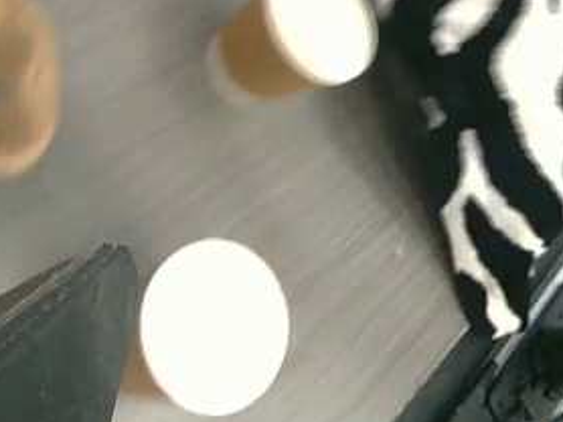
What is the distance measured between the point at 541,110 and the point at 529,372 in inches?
9.89

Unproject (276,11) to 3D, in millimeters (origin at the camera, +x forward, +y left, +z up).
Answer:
(507, 3, 128)

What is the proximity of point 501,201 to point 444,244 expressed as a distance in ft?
0.289

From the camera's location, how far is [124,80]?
0.535m

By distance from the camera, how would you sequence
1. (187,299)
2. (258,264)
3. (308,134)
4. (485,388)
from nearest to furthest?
1. (187,299)
2. (258,264)
3. (308,134)
4. (485,388)

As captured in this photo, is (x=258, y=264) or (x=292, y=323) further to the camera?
(x=292, y=323)

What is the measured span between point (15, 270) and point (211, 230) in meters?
0.134

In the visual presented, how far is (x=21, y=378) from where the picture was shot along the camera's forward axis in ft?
0.349

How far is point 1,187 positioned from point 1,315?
38.2cm

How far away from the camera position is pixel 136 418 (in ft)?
1.608

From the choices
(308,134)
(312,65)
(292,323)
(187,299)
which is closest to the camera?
(187,299)

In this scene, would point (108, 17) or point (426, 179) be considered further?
point (426, 179)

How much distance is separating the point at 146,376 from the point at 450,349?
34.0cm

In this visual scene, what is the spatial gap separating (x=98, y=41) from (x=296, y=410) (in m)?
0.282

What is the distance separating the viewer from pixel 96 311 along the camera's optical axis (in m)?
0.133

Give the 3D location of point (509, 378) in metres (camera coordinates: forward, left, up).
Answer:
(0.699, -0.203, -0.149)

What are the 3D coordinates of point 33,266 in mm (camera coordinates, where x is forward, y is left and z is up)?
(472, 139, -31)

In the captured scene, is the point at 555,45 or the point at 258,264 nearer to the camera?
the point at 258,264

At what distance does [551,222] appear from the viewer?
2.121 ft

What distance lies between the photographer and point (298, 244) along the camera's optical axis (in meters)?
0.598

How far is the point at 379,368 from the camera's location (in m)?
0.621

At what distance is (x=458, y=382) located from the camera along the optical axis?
67.7 centimetres

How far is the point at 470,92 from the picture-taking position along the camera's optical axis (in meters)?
0.605
